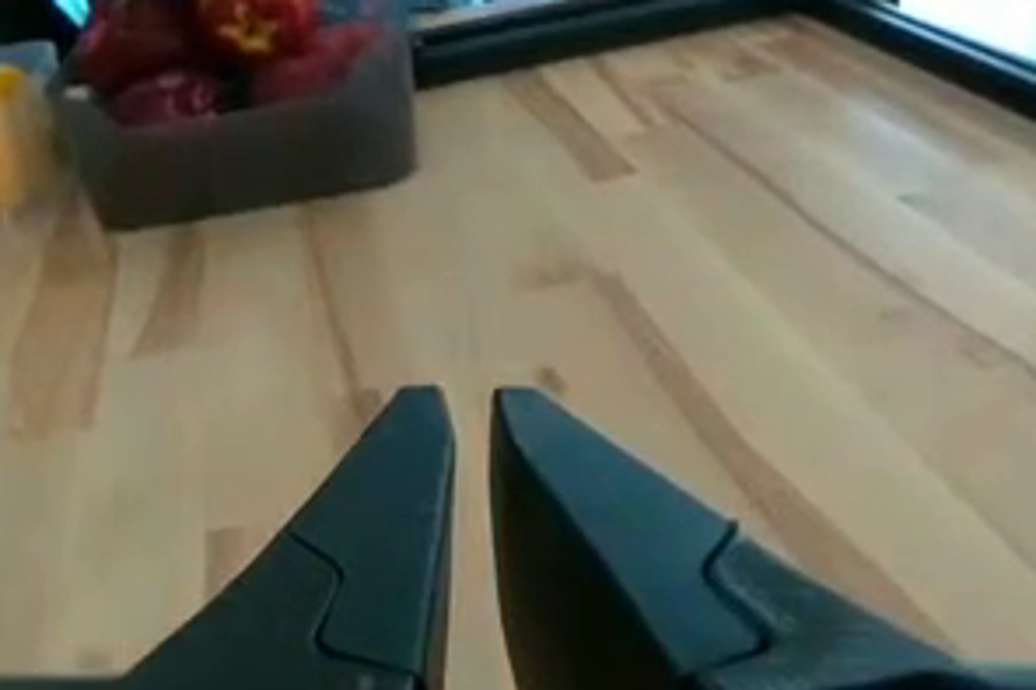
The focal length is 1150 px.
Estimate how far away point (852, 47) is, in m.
0.690
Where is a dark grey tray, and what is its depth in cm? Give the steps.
Position in the image: (323, 145)
Edge pixels: (70, 155), (412, 103)
Span in pixels = √((412 - 70)² + (155 - 103)²) = 346 px
True span ≈ 18.3 cm
Depth = focal length · true span / span in pixels = 1150 · 18.3 / 346 = 60.8 cm
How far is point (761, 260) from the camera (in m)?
0.472
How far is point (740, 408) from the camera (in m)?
0.386
